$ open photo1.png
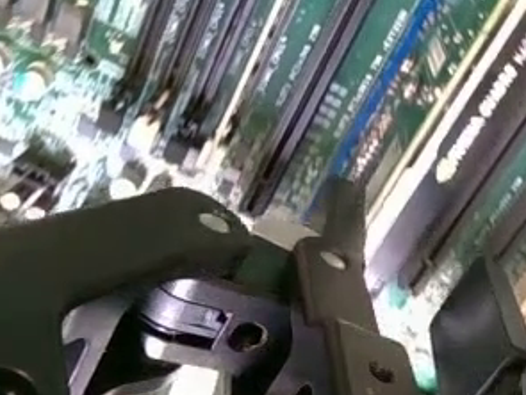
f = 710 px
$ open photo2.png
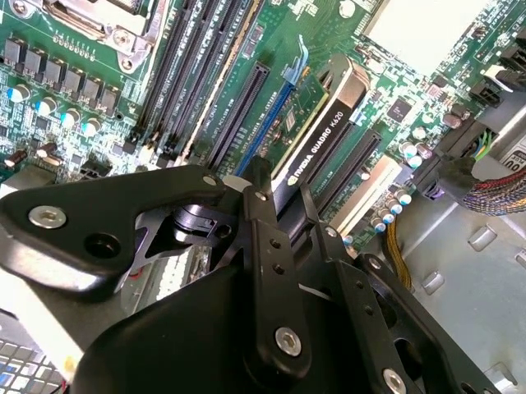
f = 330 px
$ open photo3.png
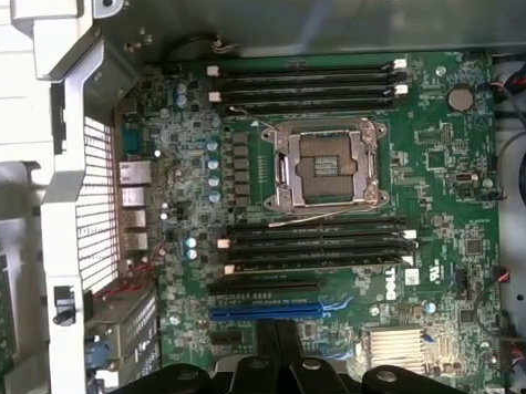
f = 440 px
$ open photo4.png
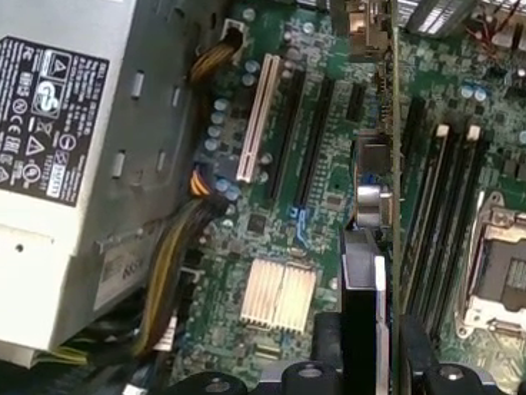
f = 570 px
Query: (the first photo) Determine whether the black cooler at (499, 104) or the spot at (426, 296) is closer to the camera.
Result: black cooler at (499, 104)
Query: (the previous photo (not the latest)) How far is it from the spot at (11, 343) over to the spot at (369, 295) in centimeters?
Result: 29.8
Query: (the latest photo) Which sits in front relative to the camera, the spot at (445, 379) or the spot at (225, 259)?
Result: spot at (445, 379)
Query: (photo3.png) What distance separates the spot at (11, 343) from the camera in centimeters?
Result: 35.0
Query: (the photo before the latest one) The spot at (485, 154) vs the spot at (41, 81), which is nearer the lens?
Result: spot at (41, 81)
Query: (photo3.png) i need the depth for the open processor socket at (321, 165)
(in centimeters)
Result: 35.6
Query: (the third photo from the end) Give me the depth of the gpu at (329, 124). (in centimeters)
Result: 13.0
